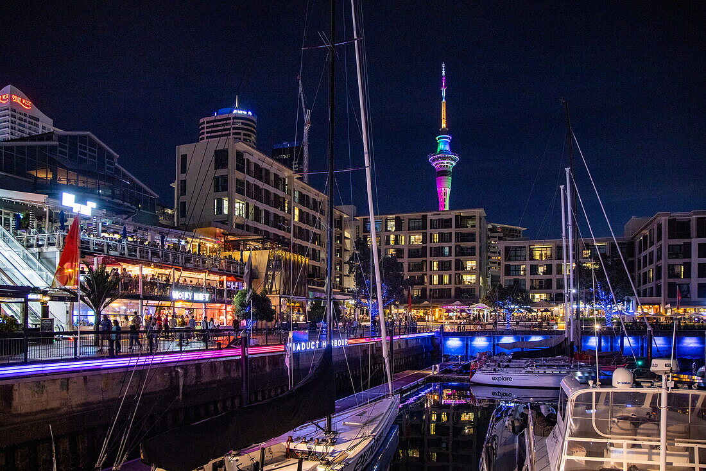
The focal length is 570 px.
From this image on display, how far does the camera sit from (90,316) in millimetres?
38875

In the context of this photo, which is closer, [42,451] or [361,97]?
[42,451]

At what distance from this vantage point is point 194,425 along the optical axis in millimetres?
11766

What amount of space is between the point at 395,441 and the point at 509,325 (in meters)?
52.8

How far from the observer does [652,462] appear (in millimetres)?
11055

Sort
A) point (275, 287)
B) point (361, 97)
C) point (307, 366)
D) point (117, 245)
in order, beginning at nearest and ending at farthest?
point (361, 97) → point (307, 366) → point (117, 245) → point (275, 287)

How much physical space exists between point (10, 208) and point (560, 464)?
39.8 meters

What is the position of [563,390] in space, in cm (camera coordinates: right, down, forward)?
(549, 405, 1485)

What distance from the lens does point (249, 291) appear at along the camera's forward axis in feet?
139

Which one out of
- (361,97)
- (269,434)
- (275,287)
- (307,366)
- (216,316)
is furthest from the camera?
(275,287)

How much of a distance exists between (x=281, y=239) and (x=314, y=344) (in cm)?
4152

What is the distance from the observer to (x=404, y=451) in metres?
24.2

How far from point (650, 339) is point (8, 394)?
49.8m

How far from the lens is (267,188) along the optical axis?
243ft

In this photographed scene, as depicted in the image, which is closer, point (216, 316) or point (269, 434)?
point (269, 434)

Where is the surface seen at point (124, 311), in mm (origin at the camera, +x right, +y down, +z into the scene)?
(-16615, 5538, 41438)

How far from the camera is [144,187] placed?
62969mm

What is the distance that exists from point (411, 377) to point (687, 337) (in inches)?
1433

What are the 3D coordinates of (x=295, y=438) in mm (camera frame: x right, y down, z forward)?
(-1600, 5659, 15852)

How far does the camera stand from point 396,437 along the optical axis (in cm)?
2497

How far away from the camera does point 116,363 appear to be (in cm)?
2131

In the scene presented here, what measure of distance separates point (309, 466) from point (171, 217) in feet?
221

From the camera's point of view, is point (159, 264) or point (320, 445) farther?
point (159, 264)
